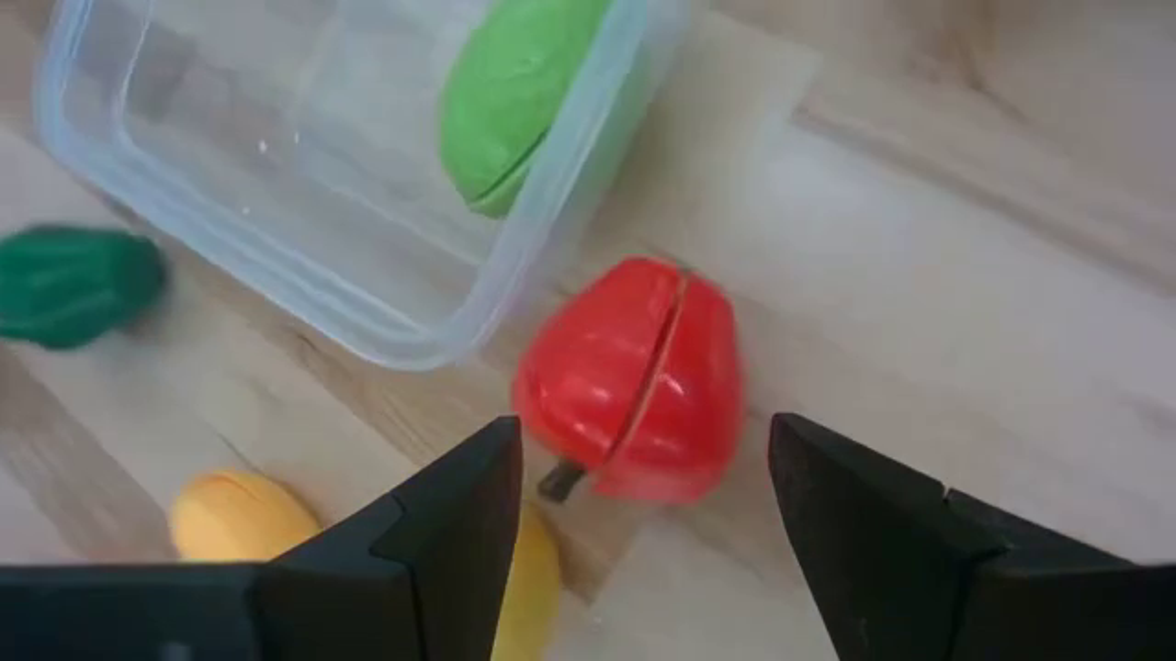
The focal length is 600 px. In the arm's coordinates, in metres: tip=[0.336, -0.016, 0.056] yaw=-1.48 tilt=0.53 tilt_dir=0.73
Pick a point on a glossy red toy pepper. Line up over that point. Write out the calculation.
Glossy red toy pepper: pixel (627, 393)
Spot straight below the gripper: (675, 424)
Gap right in the image ≈ -0.011 m
Gap up in the image ≈ 0.006 m
Image right, in the arm's axes = (cos(yaw), sin(yaw)) = (cos(-1.48), sin(-1.48)) = (0.091, -0.996)
Image up, in the arm's axes = (-sin(yaw), cos(yaw)) = (0.996, 0.091)
Move = gap right · image right + gap up · image up = -0.011 · (0.091, -0.996) + 0.006 · (0.996, 0.091) = (0.005, 0.012) m
Goal = tip + move = (0.336, -0.016) + (0.005, 0.012) = (0.341, -0.004) m
Length of the move = √(0.005² + 0.012²) = 0.013 m
Lined up to begin with (within 0.02 m)? 0.013 < 0.02, so yes
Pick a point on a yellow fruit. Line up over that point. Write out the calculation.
Yellow fruit: pixel (239, 520)
Spot straight below the gripper: (675, 424)
Gap right in the image ≈ -0.150 m
Gap up in the image ≈ -0.039 m
Image right, in the arm's axes = (cos(yaw), sin(yaw)) = (cos(-1.48), sin(-1.48)) = (0.091, -0.996)
Image up, in the arm's axes = (-sin(yaw), cos(yaw)) = (0.996, 0.091)
Move = gap right · image right + gap up · image up = -0.150 · (0.091, -0.996) + (-0.039) · (0.996, 0.091) = (-0.052, 0.146) m
Goal = tip + move = (0.336, -0.016) + (-0.052, 0.146) = (0.284, 0.130) m
Length of the move = √((-0.052)² + 0.146²) = 0.155 m
Lined up to begin with (within 0.02 m)? 0.155 ≥ 0.02, so no
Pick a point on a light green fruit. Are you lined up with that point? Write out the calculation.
Light green fruit: pixel (524, 54)
Spot straight below the gripper: (675, 424)
Gap right in the image ≈ -0.037 m
Gap up in the image ≈ 0.090 m
Image right, in the arm's axes = (cos(yaw), sin(yaw)) = (cos(-1.48), sin(-1.48)) = (0.091, -0.996)
Image up, in the arm's axes = (-sin(yaw), cos(yaw)) = (0.996, 0.091)
Move = gap right · image right + gap up · image up = -0.037 · (0.091, -0.996) + 0.090 · (0.996, 0.091) = (0.086, 0.045) m
Goal = tip + move = (0.336, -0.016) + (0.086, 0.045) = (0.422, 0.029) m
Length of the move = √(0.086² + 0.045²) = 0.097 m
Lined up (within 0.02 m)? 0.097 ≥ 0.02, so no
